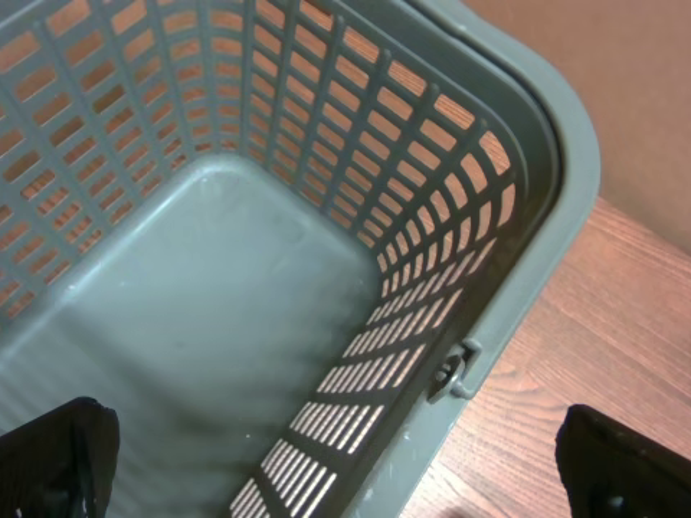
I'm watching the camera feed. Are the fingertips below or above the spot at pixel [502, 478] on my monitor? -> above
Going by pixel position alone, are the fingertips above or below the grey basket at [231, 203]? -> below
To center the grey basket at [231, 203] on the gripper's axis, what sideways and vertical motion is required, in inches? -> 4.0 inches to the left / 3.2 inches down
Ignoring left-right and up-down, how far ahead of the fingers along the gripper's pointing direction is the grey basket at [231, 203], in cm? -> approximately 37.1 centimeters
